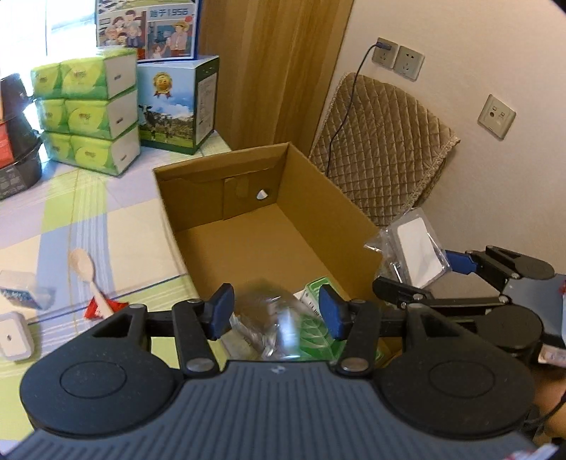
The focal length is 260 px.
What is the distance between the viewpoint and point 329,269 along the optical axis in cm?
40.8

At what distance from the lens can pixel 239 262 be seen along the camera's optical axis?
0.391 metres

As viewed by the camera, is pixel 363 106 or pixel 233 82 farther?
pixel 363 106

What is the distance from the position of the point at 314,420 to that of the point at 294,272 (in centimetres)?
35.7

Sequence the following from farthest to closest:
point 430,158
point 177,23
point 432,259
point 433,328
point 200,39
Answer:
point 430,158 > point 200,39 > point 177,23 > point 432,259 > point 433,328

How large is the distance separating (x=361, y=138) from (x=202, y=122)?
1.547ft

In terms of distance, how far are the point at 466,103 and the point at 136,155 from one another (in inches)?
31.88

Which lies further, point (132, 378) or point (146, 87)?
point (146, 87)

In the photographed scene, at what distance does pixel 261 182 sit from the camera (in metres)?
0.428

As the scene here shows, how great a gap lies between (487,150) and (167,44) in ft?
2.552

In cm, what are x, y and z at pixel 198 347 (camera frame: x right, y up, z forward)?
(-2.3, -3.5, 6.8)

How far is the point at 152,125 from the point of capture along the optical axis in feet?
1.656

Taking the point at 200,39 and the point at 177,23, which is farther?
the point at 200,39

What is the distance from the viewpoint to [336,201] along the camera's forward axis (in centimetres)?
34.6

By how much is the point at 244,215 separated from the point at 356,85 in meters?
0.566

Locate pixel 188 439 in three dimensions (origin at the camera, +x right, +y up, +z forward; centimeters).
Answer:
(-1.7, -4.1, 3.5)

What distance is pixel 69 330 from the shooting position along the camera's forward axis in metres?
0.254

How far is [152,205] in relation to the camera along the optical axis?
17.17 inches

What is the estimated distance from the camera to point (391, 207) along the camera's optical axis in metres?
0.711

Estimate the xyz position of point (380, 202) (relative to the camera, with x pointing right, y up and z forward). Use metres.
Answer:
(0.304, 0.068, 0.741)

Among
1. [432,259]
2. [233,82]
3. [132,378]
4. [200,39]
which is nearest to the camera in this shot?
[132,378]

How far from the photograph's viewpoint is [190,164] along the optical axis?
32.8 cm

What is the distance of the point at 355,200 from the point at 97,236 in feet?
2.366
